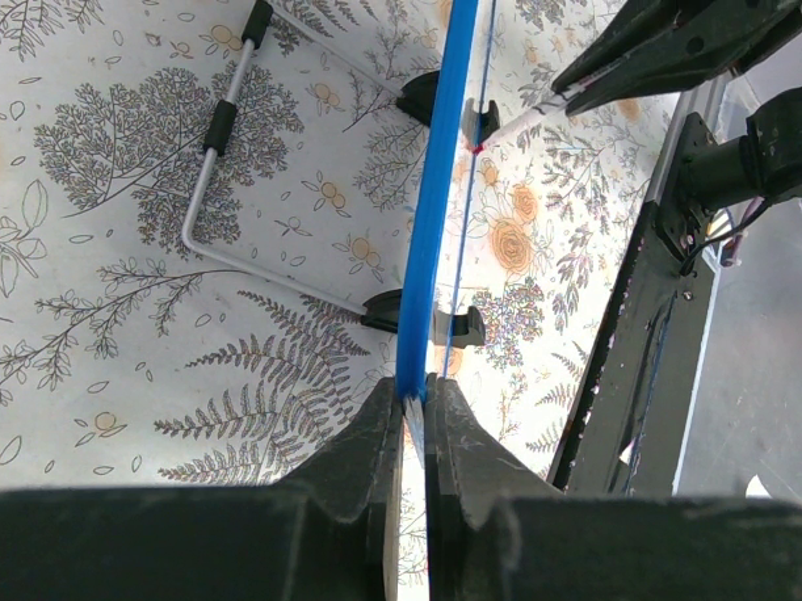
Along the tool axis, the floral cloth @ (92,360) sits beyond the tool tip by 2.1 inches.
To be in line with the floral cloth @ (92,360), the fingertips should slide 5.3 inches to the left.
